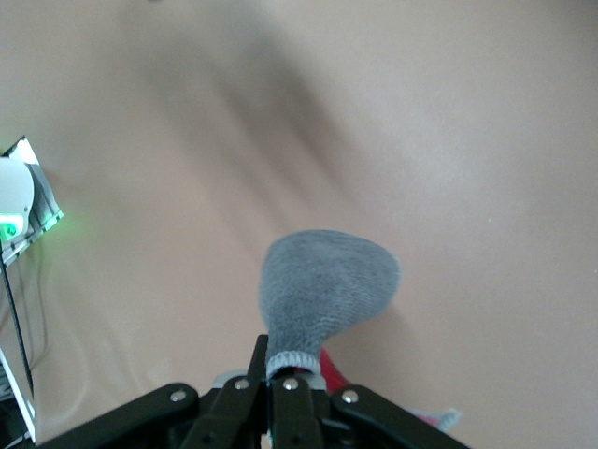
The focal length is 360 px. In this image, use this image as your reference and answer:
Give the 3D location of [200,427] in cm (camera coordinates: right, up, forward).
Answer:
(-2.5, -5.1, 9.0)

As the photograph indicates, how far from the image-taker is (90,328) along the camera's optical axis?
2.070ft

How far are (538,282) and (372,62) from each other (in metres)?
0.372

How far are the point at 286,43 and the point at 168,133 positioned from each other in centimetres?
24.4

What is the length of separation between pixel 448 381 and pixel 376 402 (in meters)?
0.427

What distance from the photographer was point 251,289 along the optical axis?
0.552m

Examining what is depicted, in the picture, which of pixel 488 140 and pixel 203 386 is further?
pixel 203 386

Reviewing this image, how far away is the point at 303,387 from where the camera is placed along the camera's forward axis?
116 mm

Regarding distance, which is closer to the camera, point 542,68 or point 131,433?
point 131,433

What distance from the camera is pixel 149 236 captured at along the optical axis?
609 mm

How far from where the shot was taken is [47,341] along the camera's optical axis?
65.6 centimetres

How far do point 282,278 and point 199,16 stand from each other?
57.1cm

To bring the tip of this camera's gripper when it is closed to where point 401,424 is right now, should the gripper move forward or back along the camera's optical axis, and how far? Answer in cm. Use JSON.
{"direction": "back", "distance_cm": 6.7}

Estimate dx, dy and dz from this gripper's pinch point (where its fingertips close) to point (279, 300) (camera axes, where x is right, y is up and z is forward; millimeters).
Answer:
(-2, 16, 50)

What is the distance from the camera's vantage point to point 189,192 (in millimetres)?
594

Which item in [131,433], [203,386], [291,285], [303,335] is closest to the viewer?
[131,433]

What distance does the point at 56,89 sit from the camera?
2.266 ft

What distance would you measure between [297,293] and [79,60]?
2.359ft

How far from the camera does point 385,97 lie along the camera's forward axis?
0.516 m

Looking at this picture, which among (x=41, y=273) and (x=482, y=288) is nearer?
(x=482, y=288)

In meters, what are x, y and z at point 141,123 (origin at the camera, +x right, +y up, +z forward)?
(-0.280, 0.178, 0.629)

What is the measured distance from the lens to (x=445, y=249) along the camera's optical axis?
1.579 feet

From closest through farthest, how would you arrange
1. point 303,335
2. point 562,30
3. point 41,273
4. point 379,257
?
point 303,335, point 379,257, point 562,30, point 41,273

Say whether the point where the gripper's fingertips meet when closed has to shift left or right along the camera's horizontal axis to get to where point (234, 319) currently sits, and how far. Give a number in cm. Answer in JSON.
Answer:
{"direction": "left", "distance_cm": 9.3}

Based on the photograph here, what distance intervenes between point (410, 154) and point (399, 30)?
0.183 metres

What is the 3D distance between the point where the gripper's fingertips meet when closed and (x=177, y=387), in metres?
0.059

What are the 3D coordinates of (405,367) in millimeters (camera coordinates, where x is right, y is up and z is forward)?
(141, -190, 484)
